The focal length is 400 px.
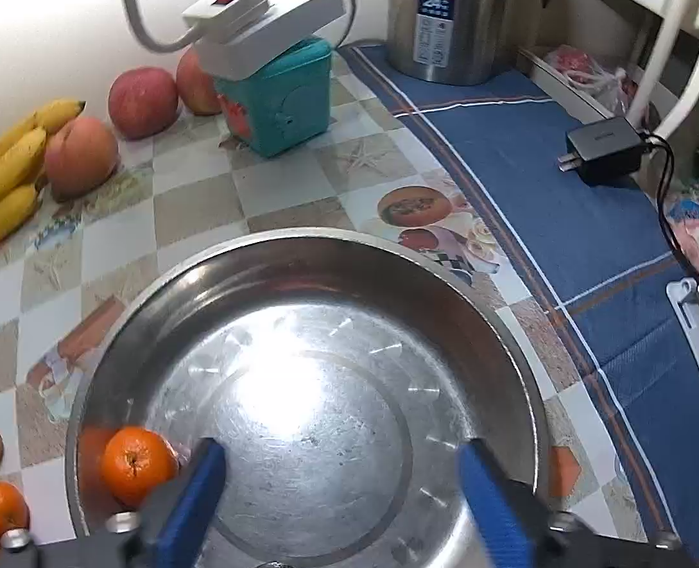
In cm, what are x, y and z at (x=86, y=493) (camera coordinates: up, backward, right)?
(-9.9, -14.2, -13.1)

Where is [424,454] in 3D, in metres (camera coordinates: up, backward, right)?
(-0.085, -0.183, 0.039)

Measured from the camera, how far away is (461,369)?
0.20 metres

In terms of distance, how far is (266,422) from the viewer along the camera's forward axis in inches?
7.61

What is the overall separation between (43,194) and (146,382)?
286mm

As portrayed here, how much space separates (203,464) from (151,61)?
44.1 centimetres

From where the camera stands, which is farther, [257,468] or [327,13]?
[327,13]

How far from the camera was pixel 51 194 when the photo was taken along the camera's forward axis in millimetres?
313

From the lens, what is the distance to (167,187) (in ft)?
0.96

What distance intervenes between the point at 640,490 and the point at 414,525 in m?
0.14

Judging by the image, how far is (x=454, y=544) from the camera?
0.15 metres

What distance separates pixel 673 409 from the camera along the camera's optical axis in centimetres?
18.9

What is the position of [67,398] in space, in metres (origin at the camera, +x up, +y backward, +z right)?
(-0.067, -0.197, -0.182)

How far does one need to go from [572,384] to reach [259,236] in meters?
0.20

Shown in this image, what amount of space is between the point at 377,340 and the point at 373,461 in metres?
0.07

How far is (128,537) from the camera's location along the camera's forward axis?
0.06 meters

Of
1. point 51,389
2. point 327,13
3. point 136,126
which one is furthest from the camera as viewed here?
point 136,126

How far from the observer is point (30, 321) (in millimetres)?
229

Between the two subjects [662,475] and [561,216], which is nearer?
[662,475]

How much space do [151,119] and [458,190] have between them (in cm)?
28.9

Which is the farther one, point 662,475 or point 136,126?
point 136,126

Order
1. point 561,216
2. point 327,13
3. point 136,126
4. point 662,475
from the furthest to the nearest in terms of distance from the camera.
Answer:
point 136,126 → point 561,216 → point 327,13 → point 662,475

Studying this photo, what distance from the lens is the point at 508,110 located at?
365mm
